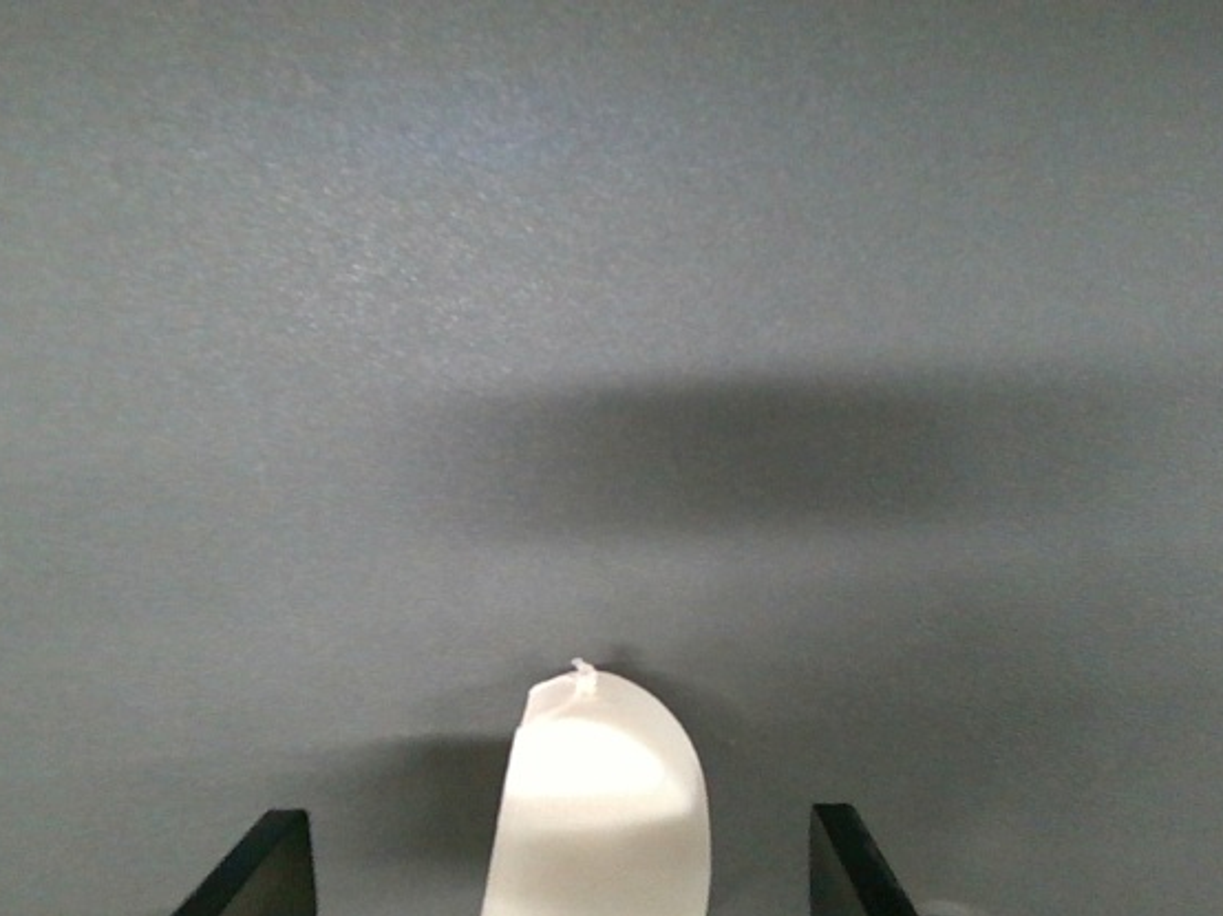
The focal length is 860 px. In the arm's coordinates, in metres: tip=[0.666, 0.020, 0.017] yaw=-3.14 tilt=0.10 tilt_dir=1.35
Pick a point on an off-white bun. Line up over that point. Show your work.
Off-white bun: at (592, 848)
Going straight down, the gripper lands at: (564, 862)
Gap right in the picture ≈ 0.006 m
Gap up in the picture ≈ 0.007 m
Picture right, in the arm's axes = (cos(yaw), sin(yaw)) = (cos(-3.14), sin(-3.14)) = (-1.000, -0.002)
Picture up, in the arm's axes = (-sin(yaw), cos(yaw)) = (0.002, -1.000)
Move = gap right × picture right + gap up × picture up = 0.006 × (-1.000, -0.002) + 0.007 × (0.002, -1.000) = (-0.006, -0.007) m
Target = tip + move = (0.666, 0.020) + (-0.006, -0.007) = (0.660, 0.013) m
Distance to move = √((-0.006)² + (-0.007)²) = 0.009 m
Lined up to begin with (within 0.02 m)? 0.009 < 0.02, so yes
